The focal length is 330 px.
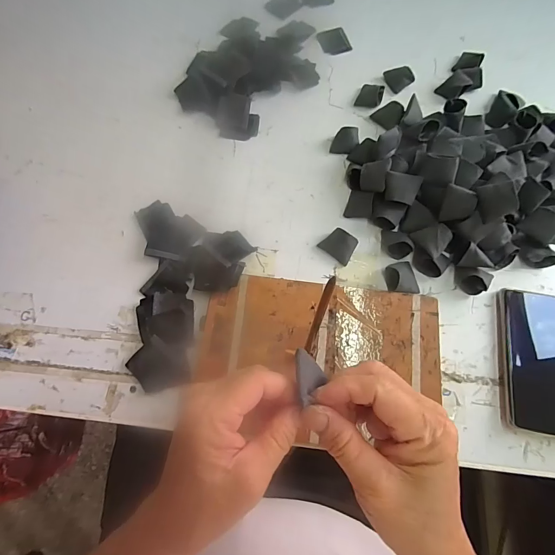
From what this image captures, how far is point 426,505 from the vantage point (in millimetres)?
166

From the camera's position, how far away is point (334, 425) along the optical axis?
7.38 inches

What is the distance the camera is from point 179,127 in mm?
509

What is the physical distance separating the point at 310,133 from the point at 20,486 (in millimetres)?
1155

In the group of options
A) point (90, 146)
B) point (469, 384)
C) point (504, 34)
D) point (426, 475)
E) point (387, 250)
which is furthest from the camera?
point (504, 34)

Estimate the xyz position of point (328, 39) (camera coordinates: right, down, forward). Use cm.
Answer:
(8.7, -40.7, 56.9)

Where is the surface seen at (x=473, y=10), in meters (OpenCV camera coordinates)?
(0.346, -0.473, 0.588)

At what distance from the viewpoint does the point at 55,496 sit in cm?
101.7

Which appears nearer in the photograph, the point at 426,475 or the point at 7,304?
the point at 426,475

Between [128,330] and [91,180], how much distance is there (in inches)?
9.27

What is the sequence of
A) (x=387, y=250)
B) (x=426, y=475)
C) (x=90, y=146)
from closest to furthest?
(x=426, y=475), (x=387, y=250), (x=90, y=146)

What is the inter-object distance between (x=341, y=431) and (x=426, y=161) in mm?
354

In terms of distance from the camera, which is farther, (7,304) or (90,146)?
(90,146)

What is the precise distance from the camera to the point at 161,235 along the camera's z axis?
1.423 feet

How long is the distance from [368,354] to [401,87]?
425mm

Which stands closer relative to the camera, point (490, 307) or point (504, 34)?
point (490, 307)

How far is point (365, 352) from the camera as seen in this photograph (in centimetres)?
38.1

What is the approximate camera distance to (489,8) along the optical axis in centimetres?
58.8

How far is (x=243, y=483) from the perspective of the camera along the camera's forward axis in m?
0.172

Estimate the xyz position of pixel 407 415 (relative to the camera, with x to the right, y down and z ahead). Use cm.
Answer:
(6.8, 7.2, 17.4)

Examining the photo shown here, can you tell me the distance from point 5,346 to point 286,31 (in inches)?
25.06

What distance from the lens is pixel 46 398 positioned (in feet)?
1.234

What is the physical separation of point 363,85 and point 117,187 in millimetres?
414
